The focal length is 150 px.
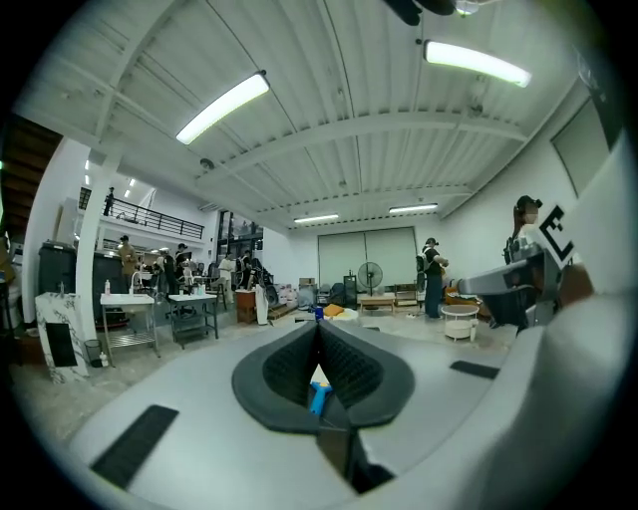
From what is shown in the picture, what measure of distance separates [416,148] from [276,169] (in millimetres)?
2331

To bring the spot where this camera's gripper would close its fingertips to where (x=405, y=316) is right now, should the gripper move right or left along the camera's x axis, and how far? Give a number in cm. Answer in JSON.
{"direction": "right", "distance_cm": 214.0}

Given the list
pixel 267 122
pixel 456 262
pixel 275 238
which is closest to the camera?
pixel 267 122

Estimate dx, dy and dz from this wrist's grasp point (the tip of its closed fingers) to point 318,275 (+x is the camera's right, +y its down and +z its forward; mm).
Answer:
(21, 830, 5187)

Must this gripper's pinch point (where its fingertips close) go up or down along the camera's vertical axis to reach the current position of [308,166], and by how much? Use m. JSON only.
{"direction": "up", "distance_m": 1.491}

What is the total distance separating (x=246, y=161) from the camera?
1832mm

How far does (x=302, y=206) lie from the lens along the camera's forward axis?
373.8 centimetres

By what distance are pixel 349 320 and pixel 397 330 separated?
960 mm

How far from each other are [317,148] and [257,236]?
14.535 ft

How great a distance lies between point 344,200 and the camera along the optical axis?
3.41 meters

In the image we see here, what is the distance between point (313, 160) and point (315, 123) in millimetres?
727

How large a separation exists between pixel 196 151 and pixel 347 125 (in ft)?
7.05

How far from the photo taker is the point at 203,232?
541.4 centimetres

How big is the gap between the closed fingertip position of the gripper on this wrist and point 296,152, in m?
2.48

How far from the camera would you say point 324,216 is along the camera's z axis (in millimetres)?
3840

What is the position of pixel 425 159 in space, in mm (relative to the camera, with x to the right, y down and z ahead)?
(1869, -1584, 2043)

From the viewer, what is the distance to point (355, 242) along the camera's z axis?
206.85 inches

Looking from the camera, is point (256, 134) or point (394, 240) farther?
point (394, 240)

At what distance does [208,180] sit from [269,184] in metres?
1.15

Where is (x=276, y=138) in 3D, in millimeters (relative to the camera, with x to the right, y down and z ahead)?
(-550, -1505, 1706)

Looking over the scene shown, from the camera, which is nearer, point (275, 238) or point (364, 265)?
point (364, 265)

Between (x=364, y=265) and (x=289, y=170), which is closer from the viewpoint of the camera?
(x=289, y=170)

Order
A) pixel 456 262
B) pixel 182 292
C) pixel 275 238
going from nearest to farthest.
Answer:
pixel 182 292 → pixel 456 262 → pixel 275 238

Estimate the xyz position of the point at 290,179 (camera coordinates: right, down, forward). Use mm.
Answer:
(-520, -1369, 2707)

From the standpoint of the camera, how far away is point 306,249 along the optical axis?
5498mm

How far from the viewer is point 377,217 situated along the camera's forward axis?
4.95 m

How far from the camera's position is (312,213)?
4414mm
